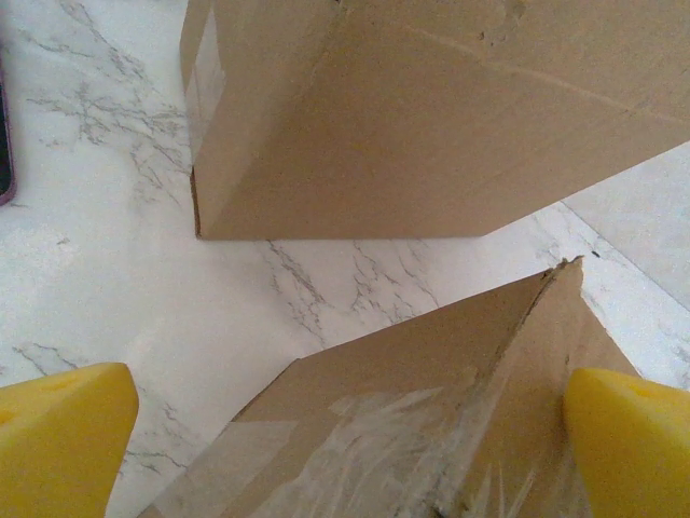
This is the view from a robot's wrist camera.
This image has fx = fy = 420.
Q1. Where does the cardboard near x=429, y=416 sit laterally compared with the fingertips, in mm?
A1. right 18 millimeters

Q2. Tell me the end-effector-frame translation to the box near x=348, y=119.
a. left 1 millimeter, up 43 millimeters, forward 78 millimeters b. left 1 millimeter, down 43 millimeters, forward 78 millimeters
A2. a

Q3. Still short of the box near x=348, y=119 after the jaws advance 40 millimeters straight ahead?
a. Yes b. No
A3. a

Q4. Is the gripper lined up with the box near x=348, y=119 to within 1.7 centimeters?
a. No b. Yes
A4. a

